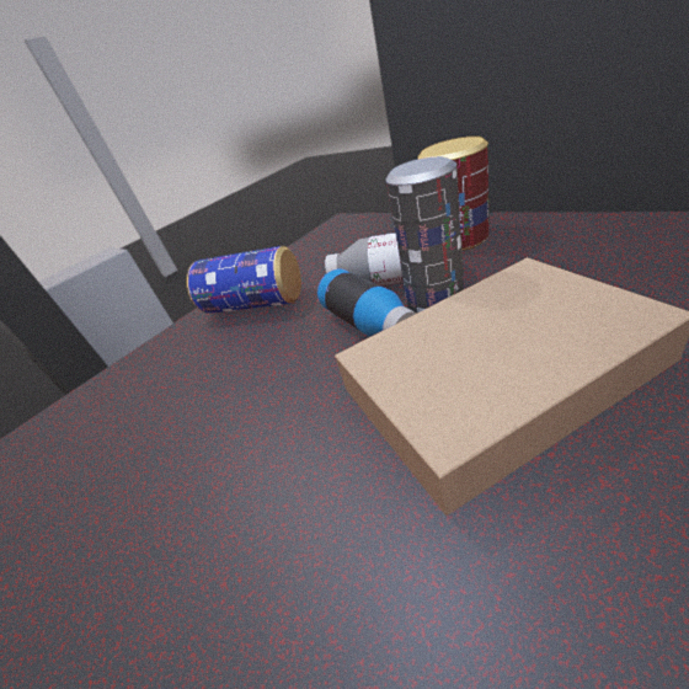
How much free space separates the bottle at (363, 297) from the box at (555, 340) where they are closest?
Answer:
Approximately 0.5 cm.
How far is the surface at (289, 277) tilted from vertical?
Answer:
Approximately 0 deg.
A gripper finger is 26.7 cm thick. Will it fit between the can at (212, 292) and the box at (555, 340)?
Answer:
No.
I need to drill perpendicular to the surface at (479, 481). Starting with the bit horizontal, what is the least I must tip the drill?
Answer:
Approximately 0 deg.
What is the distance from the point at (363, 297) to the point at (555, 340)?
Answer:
Approximately 15.4 cm.
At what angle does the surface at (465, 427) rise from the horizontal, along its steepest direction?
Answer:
Approximately 0 deg.
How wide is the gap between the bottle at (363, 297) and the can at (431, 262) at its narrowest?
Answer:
Approximately 0.6 cm.
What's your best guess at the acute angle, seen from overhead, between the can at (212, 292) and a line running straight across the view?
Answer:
Approximately 11 deg.
